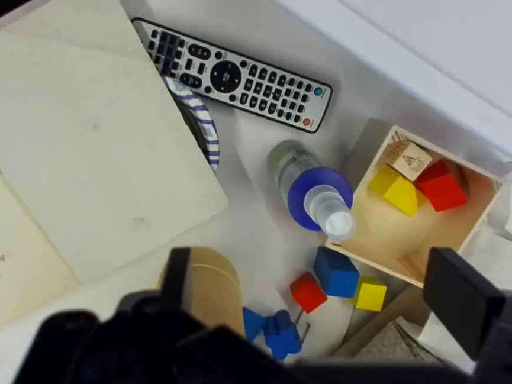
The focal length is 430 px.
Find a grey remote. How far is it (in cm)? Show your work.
Position in the image: (223, 74)
Edges: (145, 47), (325, 111)
Size in the image = √((325 - 145)² + (111 - 47)²) = 191 px
True size ≈ 18.3 cm
Depth = focal length · true size / size in the image = 430 · 18.3 / 191 = 41.2 cm
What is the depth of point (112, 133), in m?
0.404
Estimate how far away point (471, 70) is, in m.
0.351
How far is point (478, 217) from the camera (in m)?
0.434
